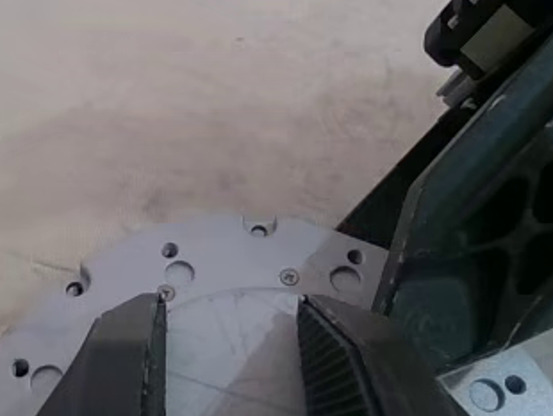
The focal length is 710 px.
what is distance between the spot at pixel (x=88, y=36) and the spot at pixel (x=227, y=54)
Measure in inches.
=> roughly 1.9 inches
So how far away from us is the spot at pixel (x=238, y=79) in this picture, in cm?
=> roughly 23.8 centimetres
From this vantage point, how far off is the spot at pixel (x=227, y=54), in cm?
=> roughly 24.7 centimetres
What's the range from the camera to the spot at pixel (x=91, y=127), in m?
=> roughly 0.207 metres
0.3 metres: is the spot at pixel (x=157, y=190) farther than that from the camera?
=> no
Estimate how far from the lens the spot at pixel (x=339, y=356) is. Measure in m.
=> roughly 0.082 metres
